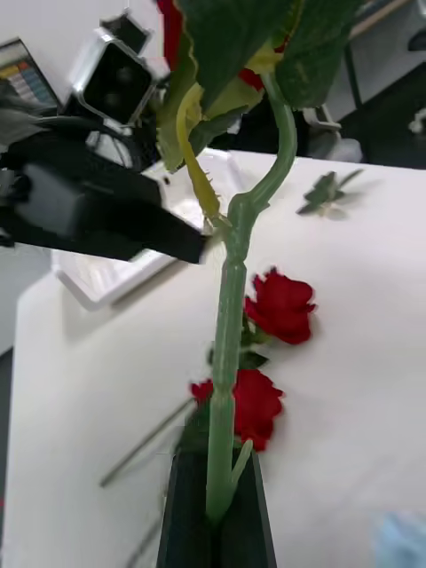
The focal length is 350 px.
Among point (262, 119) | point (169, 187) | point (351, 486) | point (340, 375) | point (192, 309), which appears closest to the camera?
point (351, 486)

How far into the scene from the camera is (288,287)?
377 millimetres

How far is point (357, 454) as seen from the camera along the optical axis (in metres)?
0.279

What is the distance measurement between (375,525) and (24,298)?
0.895 meters

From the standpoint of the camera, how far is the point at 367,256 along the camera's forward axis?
440 mm

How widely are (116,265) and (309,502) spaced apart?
0.592 meters

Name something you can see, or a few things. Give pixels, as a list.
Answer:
- thin green stem (226,355)

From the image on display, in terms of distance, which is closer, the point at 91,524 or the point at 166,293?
the point at 91,524

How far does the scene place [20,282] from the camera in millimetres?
2244

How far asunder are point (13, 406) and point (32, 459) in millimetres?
142

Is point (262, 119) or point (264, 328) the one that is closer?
point (264, 328)

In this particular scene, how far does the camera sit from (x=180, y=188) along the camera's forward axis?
0.843m

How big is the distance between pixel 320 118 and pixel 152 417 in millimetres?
1467

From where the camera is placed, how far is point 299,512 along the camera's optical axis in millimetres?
267

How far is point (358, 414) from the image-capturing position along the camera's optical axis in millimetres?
302

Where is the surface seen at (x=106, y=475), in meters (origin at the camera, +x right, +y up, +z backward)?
(-0.110, -0.206, -0.375)

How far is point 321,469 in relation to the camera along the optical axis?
0.927ft

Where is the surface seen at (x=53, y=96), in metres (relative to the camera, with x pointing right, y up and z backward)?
(-0.835, 1.021, -1.864)
